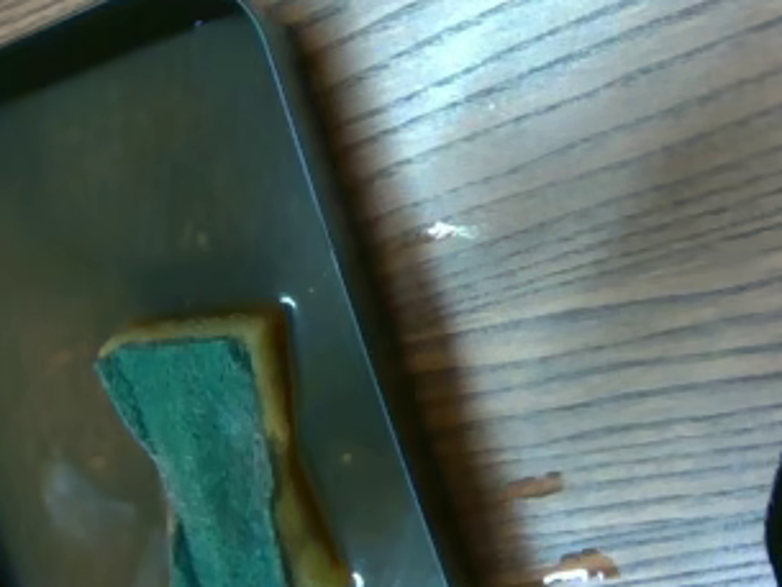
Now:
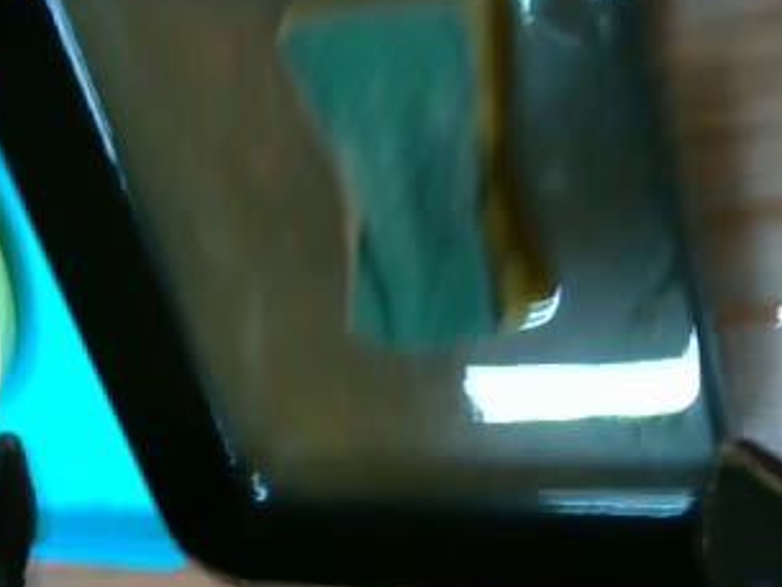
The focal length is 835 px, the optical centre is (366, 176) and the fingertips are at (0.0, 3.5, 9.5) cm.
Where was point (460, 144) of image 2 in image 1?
[253, 448]
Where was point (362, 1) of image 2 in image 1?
[166, 329]
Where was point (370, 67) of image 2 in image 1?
[173, 383]
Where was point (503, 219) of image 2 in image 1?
[301, 512]
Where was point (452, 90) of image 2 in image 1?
[243, 400]
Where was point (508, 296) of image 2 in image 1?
[305, 584]
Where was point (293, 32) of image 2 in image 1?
[109, 354]
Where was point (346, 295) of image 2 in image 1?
out of view
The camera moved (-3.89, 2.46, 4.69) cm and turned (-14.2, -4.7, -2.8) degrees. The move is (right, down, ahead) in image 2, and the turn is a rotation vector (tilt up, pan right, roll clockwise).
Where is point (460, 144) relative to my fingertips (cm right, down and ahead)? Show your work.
In image 1: (253, 448)
Lens distortion: small
Without the rotation = (253, 448) rotated by (14.2, 4.7, 2.8) degrees = (319, 227)
Disparity in x = 319 - 460 = -141 px
Pixels from centre = 319 - 366 = -47 px
Depth = (focal length * move right - pixels from centre * move ahead) / disparity = (835 * (-3.89) - (-47) * 4.69) / (-141) = (-3248.15 - (-220.43)) / (-141) = -3027.72 / (-141) = 21.5 cm
Right of the camera = (x - centre x) * depth / focal length = (460 - 366) * 21.5 / 835 = 2.4 cm
Down from the camera = (y - centre y) * depth / focal length = (144 - 176) * 21.5 / 835 = -0.8 cm
Offset = (right, down, depth) - fingertips = (2.4, -0.8, 21.5) - (0.0, 3.5, 9.5) = (2.4, -4.3, 12.0) cm
Between the fingers? no
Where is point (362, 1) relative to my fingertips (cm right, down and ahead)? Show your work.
In image 1: (166, 329)
Lens distortion: small
Without the rotation = (166, 329) rotated by (14.2, 4.7, 2.8) degrees = (238, 112)
Disparity in x = 238 - 362 = -124 px
Pixels from centre = 238 - 366 = -128 px
Depth = (focal length * move right - pixels from centre * move ahead) / disparity = (835 * (-3.89) - (-128) * 4.69) / (-124) = (-3248.15 - (-600.32)) / (-124) = -2647.83 / (-124) = 21.4 cm
Right of the camera = (x - centre x) * depth / focal length = (362 - 366) * 21.4 / 835 = -0.1 cm
Down from the camera = (y - centre y) * depth / focal length = (1 - 176) * 21.4 / 835 = -4.5 cm
Offset = (right, down, depth) - fingertips = (-0.1, -4.5, 21.4) - (0.0, 3.5, 9.5) = (-0.1, -8.0, 11.9) cm
Between the fingers? no
